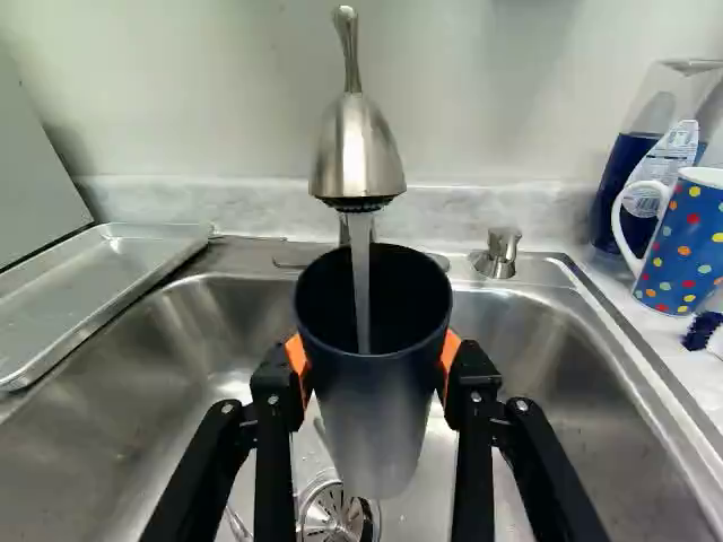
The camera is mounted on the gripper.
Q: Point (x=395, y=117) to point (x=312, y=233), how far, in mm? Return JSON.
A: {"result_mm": 223}
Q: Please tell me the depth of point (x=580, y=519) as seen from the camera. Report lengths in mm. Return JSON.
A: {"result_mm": 79}
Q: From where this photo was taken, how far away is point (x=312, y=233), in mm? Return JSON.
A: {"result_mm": 474}
